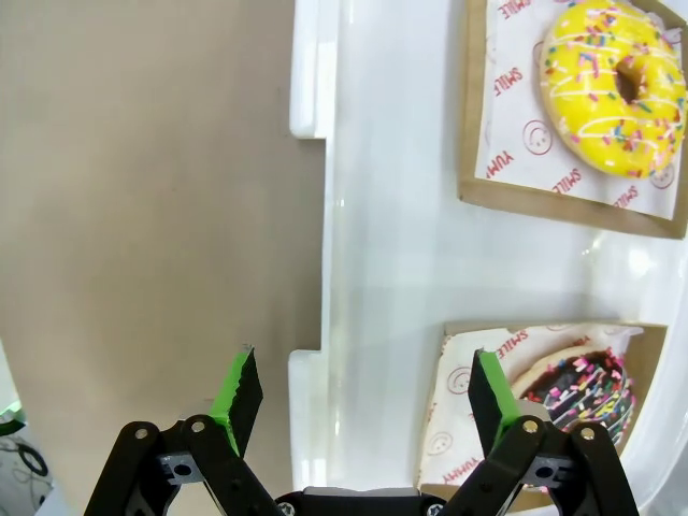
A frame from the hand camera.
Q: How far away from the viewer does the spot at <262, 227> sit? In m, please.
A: Roughly 0.19 m.
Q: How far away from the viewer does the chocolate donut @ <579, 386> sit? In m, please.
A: Roughly 0.17 m.
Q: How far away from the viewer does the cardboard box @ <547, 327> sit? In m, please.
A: Roughly 0.19 m.
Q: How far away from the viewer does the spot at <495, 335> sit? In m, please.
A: Roughly 0.19 m.
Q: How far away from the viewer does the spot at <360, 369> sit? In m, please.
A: Roughly 0.20 m.
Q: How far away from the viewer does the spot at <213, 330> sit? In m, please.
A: Roughly 0.20 m.
